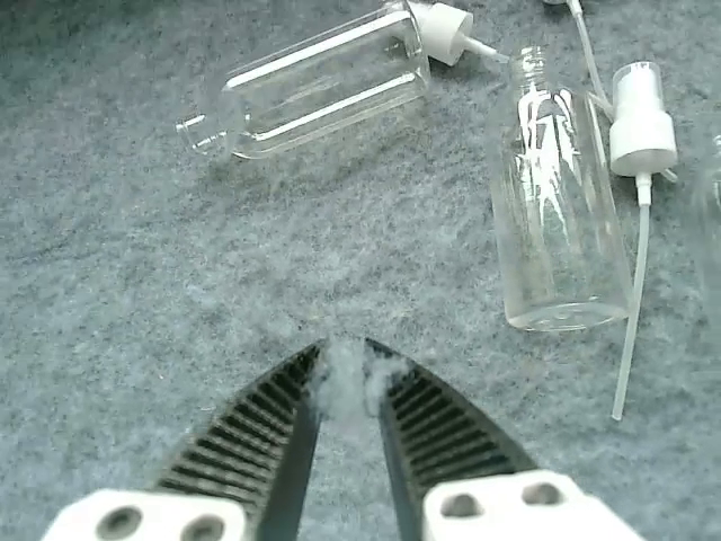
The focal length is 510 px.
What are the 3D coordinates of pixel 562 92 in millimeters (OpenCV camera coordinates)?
(74, -65, 188)

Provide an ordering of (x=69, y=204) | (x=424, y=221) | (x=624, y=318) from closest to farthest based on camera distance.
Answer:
(x=624, y=318)
(x=424, y=221)
(x=69, y=204)

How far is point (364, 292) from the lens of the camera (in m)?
0.21

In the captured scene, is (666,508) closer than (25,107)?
Yes

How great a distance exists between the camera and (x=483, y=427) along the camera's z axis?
0.313 feet

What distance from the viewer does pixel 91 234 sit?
0.815 feet

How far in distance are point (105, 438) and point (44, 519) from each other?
3.8 centimetres

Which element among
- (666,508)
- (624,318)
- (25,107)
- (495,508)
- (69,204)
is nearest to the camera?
(495,508)

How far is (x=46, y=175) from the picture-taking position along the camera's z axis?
0.27m

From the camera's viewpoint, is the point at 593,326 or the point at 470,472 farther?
the point at 593,326

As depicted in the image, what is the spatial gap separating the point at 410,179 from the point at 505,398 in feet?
0.33

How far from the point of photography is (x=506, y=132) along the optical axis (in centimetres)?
19.6

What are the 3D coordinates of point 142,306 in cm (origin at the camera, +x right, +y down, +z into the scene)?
(-9.9, 1.6, 23.0)

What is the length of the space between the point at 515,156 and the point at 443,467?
13.4 cm

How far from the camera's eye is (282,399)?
108 mm

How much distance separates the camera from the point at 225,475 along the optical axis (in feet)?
0.28

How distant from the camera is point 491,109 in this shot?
230mm

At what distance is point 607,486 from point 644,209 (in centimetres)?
10.2

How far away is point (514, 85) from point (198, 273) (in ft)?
0.51

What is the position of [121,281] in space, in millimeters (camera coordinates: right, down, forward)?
(-111, 5, 237)

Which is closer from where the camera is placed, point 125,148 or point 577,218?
point 577,218

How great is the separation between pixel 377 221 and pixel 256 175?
0.07m

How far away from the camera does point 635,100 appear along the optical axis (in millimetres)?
195
